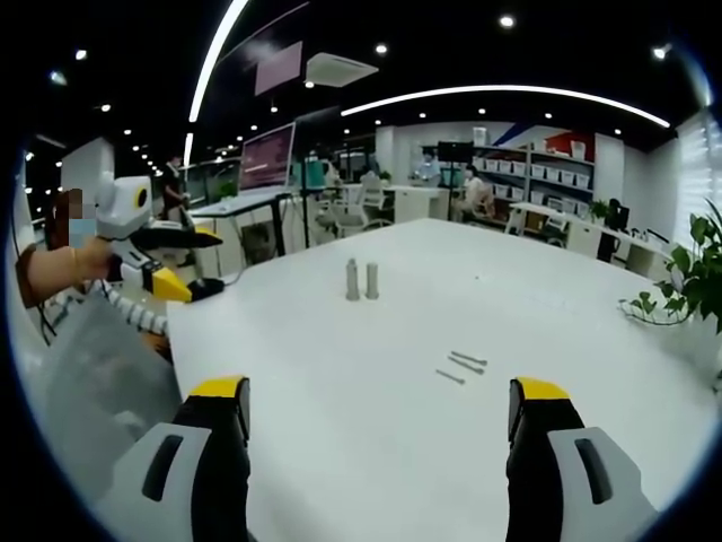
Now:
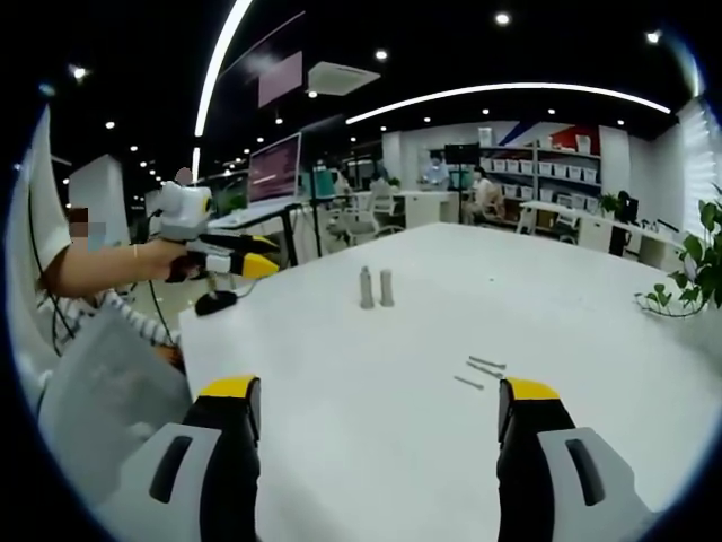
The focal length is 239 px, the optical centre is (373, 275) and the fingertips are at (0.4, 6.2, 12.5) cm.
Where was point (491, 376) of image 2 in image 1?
[472, 371]
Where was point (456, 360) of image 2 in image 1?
[439, 355]
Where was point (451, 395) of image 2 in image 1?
[436, 391]
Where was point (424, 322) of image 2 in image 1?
[409, 316]
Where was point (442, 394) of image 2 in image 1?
[427, 390]
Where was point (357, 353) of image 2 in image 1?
[341, 345]
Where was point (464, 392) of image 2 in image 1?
[446, 386]
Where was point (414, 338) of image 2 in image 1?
[398, 331]
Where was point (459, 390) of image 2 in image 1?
[442, 384]
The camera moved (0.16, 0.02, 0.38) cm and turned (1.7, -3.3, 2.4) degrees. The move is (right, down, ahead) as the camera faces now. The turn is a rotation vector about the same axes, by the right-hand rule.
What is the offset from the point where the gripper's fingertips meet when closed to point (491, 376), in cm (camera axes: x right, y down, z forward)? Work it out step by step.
Match in image 1: (472, 371)
Lens distortion: too large to triangulate
Estimated depth ≈ 24.6 cm
Right of the camera ≈ 14.4 cm
Down from the camera ≈ 12.2 cm
From the fingertips = (right, down, depth) - fingertips = (14.4, 12.2, 24.6) - (0.4, 6.2, 12.5) = (14.0, 6.0, 12.1) cm
Is that point where the fingertips would close? no
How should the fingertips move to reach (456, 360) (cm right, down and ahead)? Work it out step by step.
Match in image 1: (439, 355)
Lens distortion: small
Corrected for the turn = (439, 355) rotated by (-1.7, 3.3, -2.4) degrees = (458, 361)
Disparity in x = 458 - 456 = 2 px, too small to triangulate
Estimated depth ≈ 28.2 cm
Right of the camera ≈ 10.8 cm
Down from the camera ≈ 11.0 cm
From the fingertips = (right, down, depth) - fingertips = (10.8, 11.0, 28.2) - (0.4, 6.2, 12.5) = (10.4, 4.8, 15.7) cm
Is that point where the fingertips would close? no
